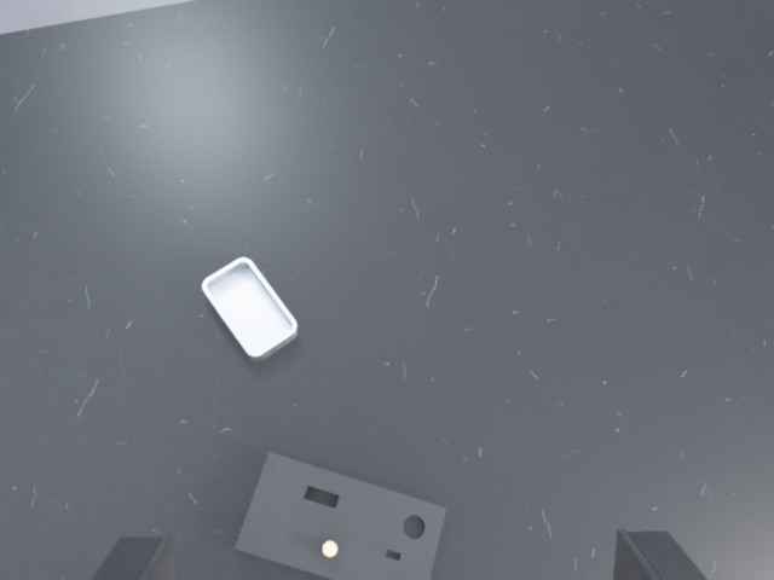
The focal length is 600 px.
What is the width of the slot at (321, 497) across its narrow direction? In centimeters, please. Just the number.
0.8
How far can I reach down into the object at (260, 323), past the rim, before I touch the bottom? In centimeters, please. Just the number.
1.2
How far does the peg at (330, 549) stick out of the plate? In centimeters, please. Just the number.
1.0
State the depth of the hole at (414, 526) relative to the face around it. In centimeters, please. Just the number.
0.7
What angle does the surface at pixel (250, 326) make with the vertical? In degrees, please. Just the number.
90
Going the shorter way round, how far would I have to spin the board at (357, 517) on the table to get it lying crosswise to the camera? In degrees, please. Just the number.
16
